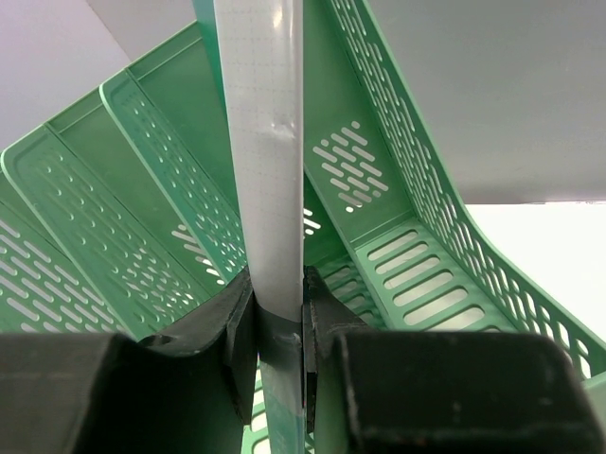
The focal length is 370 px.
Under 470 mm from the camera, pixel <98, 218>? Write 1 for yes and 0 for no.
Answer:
1
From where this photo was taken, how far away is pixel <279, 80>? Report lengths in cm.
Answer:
~7.8 cm
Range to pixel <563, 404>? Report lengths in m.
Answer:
~0.030 m
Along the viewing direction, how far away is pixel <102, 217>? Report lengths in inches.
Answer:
~12.0 in
